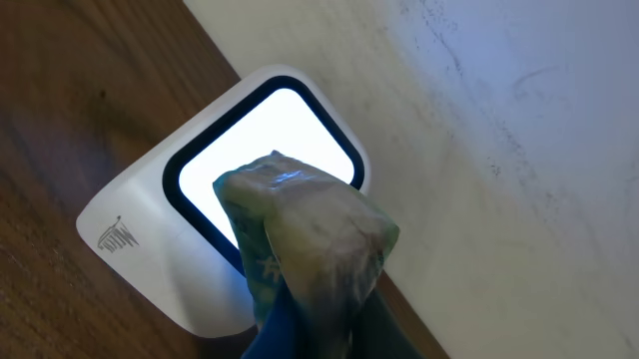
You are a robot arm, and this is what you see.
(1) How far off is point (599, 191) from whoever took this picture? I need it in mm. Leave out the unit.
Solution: 170
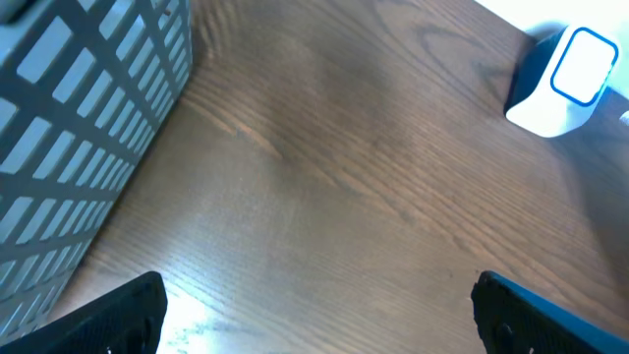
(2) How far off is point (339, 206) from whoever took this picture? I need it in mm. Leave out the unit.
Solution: 383
